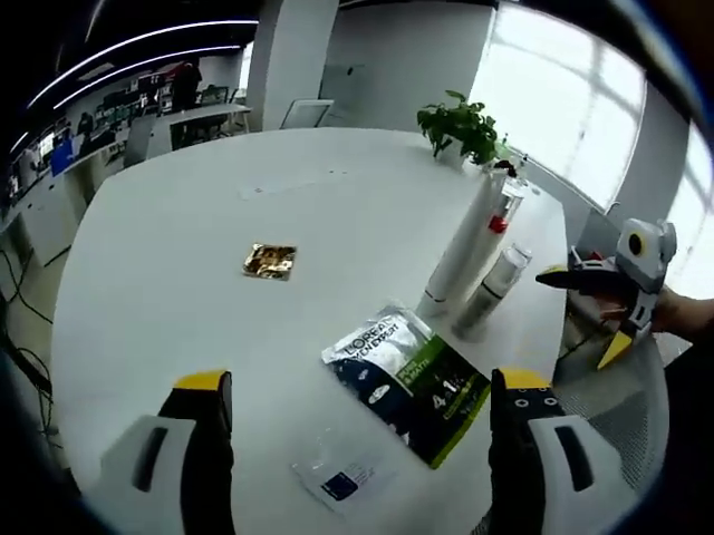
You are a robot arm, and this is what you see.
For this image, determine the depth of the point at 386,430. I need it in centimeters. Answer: 17.1 centimetres
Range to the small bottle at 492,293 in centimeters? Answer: 20.6 centimetres
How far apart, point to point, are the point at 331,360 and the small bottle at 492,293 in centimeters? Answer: 17.0 centimetres
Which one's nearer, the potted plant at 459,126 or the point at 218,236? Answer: The point at 218,236
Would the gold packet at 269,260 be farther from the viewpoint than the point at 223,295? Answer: Yes
